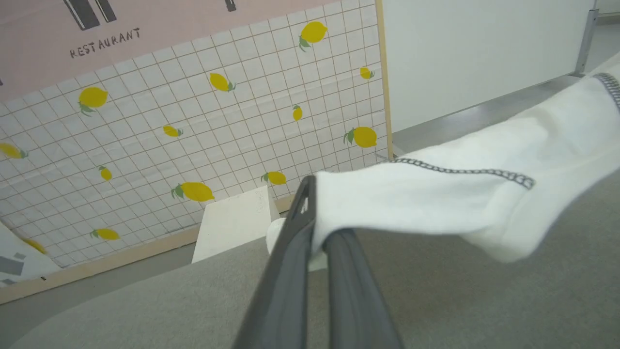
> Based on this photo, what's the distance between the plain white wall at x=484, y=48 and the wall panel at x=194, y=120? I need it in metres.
Straight line: 1.155 metres.
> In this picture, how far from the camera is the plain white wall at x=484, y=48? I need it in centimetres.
96.6 centimetres, roughly.
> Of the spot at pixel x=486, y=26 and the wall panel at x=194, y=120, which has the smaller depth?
the wall panel at x=194, y=120
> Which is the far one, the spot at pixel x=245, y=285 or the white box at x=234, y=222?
The white box at x=234, y=222, I'd say.
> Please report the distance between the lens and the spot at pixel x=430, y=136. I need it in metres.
It's about 1.132 metres away.
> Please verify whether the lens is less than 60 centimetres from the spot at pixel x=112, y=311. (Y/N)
Y.
